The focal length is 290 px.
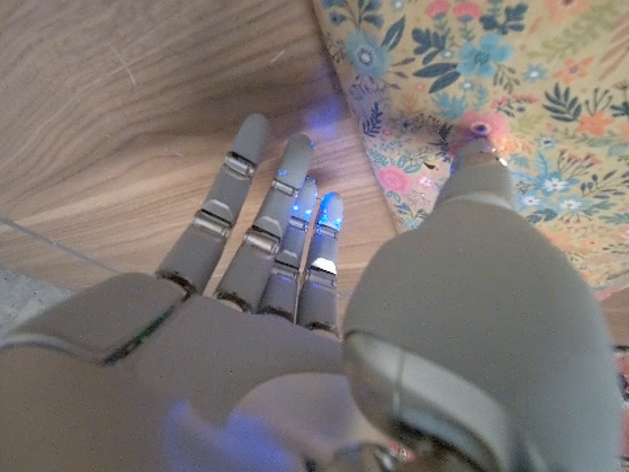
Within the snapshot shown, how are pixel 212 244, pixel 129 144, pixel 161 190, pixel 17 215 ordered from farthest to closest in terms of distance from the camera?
pixel 17 215 → pixel 161 190 → pixel 129 144 → pixel 212 244

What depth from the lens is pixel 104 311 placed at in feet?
0.197

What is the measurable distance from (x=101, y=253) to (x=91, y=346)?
1.309 feet

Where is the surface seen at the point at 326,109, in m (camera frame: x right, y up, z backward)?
(0.006, 0.064, -0.162)

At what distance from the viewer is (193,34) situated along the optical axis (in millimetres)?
135

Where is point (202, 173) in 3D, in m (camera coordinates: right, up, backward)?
(-0.085, 0.043, -0.217)

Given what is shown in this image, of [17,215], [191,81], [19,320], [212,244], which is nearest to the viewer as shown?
[212,244]

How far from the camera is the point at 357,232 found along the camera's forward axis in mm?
266

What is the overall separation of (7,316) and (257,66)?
64.5 cm

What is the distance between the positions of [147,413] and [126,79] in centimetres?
16.9

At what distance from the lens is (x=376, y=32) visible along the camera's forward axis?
0.407 feet

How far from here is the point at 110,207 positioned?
273 millimetres

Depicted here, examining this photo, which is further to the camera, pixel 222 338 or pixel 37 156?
pixel 37 156

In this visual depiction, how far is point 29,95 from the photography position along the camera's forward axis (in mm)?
171

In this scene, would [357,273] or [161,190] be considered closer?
[161,190]

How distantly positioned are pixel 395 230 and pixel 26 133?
285mm

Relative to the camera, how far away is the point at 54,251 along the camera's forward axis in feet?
1.262

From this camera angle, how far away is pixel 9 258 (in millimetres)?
436

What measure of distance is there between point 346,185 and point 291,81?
82 mm

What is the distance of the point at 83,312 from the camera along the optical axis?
0.191 ft

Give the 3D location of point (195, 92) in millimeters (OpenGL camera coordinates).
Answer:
(-66, 73, -160)

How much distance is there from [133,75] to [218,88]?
0.150 feet
